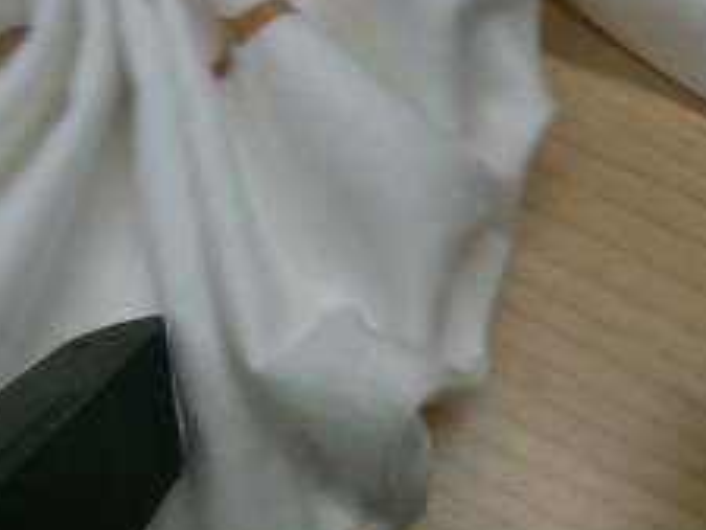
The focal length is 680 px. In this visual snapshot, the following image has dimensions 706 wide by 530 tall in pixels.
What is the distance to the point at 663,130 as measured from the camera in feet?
0.417

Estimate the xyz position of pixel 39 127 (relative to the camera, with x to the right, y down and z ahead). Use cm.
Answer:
(-4.5, -2.0, 10.7)

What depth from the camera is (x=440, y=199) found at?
0.093 metres

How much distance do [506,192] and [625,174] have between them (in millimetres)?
25

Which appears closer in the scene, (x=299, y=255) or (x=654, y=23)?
(x=299, y=255)

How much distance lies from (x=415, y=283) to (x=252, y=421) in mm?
28

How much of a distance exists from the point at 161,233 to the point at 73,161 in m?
0.017

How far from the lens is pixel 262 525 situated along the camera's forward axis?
3.33 inches

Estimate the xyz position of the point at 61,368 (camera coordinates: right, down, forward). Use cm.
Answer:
(-3.1, 1.1, 7.7)

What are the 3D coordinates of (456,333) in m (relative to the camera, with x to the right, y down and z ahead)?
(0.015, 0.010, 0.099)

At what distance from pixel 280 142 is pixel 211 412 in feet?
0.128

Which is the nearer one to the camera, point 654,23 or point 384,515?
point 384,515

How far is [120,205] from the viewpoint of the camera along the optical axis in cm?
10.3

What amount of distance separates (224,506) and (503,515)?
4.0 centimetres

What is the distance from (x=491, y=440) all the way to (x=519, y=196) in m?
0.043

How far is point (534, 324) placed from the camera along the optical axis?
10.9 cm

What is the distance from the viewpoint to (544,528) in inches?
3.76

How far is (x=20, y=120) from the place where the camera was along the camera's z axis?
0.105m

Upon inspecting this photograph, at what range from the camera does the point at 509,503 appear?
0.319ft

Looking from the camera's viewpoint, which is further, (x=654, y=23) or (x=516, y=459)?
(x=654, y=23)

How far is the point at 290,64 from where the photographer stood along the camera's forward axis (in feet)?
0.331
